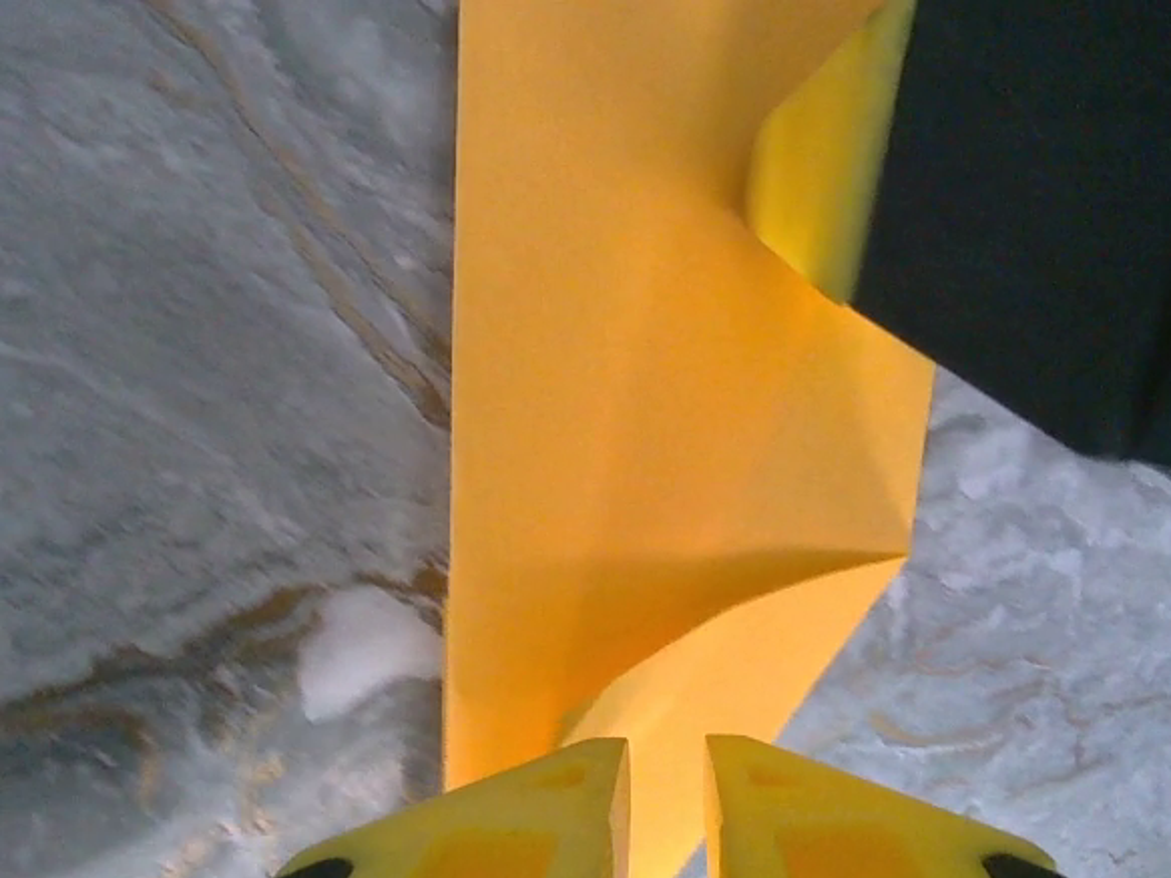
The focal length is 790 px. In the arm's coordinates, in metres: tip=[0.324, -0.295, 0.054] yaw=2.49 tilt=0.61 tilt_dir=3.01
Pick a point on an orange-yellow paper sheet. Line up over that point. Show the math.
Orange-yellow paper sheet: pixel (685, 461)
Where the gripper would land: (544, 676)
Error right in the image: about 0.026 m
Error up in the image: about 0.032 m
Image right, in the arm's axes = (cos(yaw), sin(yaw)) = (cos(2.49), sin(2.49)) = (-0.795, 0.606)
Image up, in the arm's axes = (-sin(yaw), cos(yaw)) = (-0.606, -0.795)
Move = error right * image right + error up * image up = 0.026 * (-0.795, 0.606) + 0.032 * (-0.606, -0.795) = (-0.040, -0.010) m
Goal = tip + move = (0.324, -0.295) + (-0.040, -0.010) = (0.284, -0.305) m
Length of the move = sqrt((-0.040)^2 + (-0.010)^2) = 0.041 m
Lined up before the move (within 0.02 m)? 0.041 >= 0.02, so no
